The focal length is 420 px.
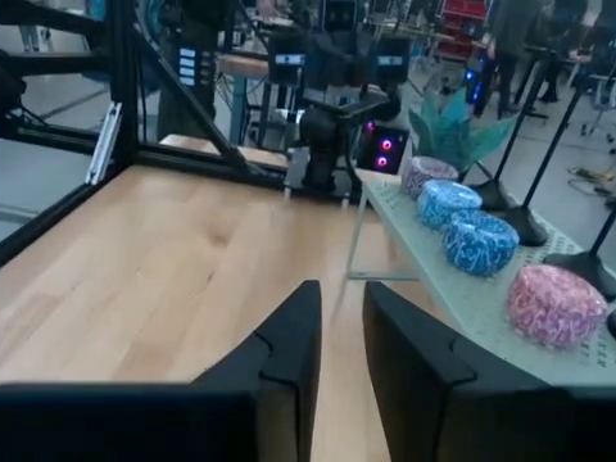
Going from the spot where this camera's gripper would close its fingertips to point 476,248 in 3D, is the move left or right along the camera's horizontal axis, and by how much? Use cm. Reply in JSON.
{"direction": "right", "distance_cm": 13.4}

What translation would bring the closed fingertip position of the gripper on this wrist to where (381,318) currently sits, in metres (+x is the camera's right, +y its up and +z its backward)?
(0.005, 0.000, 0.024)

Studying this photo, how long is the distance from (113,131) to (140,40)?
15.6 cm

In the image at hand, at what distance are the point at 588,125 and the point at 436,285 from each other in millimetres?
6294

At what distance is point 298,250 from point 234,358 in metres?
0.542

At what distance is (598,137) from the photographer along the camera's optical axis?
203.66 inches

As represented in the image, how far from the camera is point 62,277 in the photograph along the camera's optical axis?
0.474 metres

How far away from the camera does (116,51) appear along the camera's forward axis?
0.668 metres

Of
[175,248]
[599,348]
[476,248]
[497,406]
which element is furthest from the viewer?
[175,248]

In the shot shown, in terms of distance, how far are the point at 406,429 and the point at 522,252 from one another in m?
0.406

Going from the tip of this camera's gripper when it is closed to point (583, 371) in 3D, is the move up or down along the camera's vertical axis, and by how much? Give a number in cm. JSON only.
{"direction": "down", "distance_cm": 7.8}

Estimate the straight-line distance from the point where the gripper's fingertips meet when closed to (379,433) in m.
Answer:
0.314

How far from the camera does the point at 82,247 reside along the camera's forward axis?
53.0 cm

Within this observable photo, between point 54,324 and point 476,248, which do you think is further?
point 54,324

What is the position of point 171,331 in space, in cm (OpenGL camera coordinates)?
(-14.2, -10.5, -43.3)

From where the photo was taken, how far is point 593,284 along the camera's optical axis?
0.374 meters

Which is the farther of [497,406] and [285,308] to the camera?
[285,308]

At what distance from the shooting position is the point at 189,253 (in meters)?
0.557

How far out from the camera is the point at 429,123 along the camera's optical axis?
59.4 centimetres

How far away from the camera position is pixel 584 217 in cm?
327.5

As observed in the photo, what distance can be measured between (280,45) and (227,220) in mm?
263

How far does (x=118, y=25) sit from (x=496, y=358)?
29.45 inches

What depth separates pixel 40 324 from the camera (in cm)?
41.2

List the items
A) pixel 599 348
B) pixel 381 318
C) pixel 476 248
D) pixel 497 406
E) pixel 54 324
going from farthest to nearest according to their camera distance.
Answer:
pixel 54 324, pixel 476 248, pixel 599 348, pixel 381 318, pixel 497 406

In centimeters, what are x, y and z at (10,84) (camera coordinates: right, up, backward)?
(-52.7, 26.1, -73.2)

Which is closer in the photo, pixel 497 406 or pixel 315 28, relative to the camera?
pixel 497 406

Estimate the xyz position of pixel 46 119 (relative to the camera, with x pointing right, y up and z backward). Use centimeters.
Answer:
(-51.4, 21.8, -81.3)
